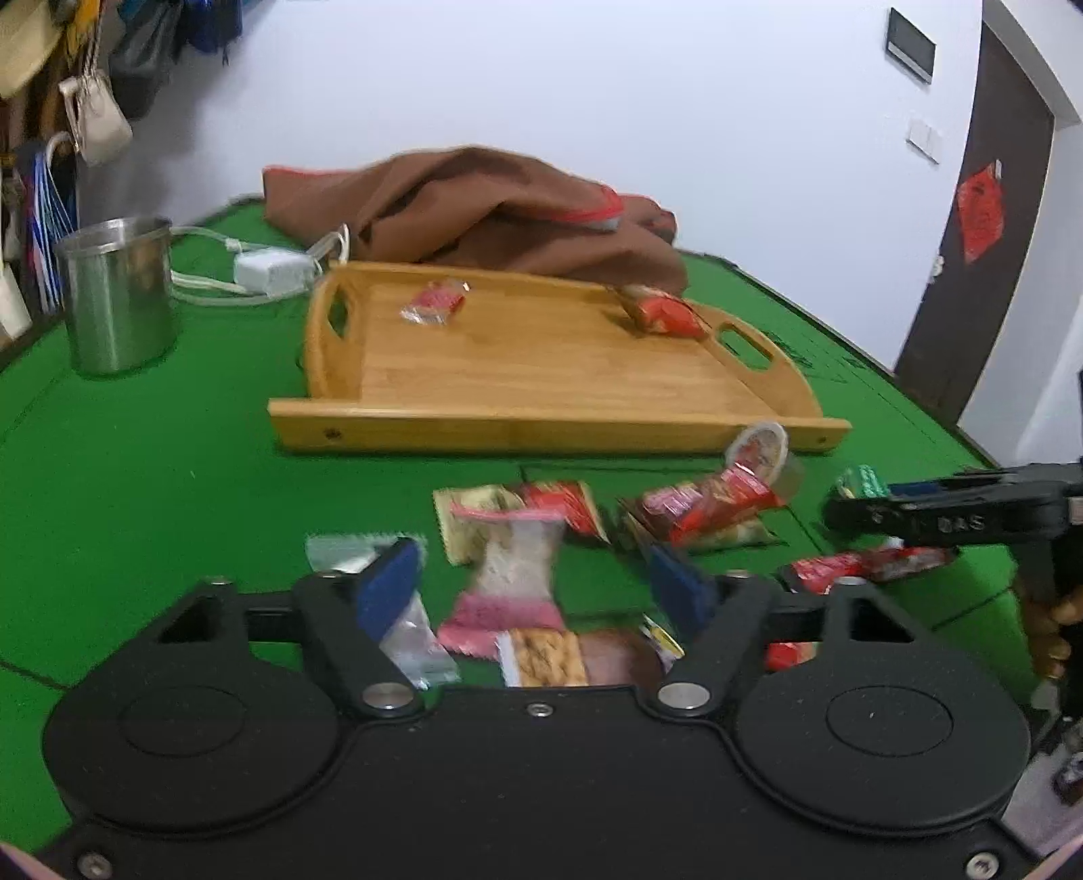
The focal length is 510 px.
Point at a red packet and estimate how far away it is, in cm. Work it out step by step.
Location: (664, 312)
Opposite edges: (658, 334), (667, 293)
Span in pixels = √((667 − 658)² + (334 − 293)²) = 42 px
True span ≈ 3.9 cm
Depth = focal length × true span / span in pixels = 510 × 3.9 / 42 = 47.4 cm
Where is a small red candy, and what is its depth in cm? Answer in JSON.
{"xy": [434, 305], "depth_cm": 38.6}
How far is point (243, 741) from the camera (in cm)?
4.4
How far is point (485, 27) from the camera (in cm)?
69.1
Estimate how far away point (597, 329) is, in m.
0.429
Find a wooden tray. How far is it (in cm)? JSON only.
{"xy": [542, 427], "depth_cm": 25.6}
